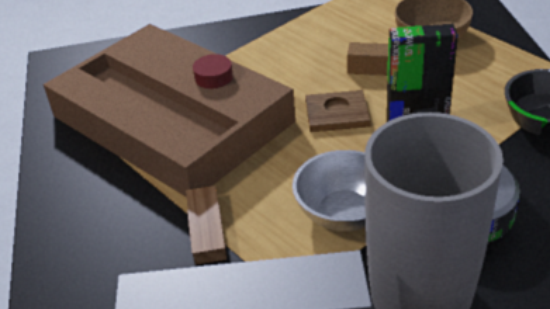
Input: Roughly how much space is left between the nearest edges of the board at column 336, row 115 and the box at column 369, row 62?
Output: about 38 mm
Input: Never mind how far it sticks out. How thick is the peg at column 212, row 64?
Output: about 39 mm
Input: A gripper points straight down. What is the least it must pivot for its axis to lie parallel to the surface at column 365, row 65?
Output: about 0°
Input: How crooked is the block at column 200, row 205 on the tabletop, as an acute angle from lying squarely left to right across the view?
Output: about 81°
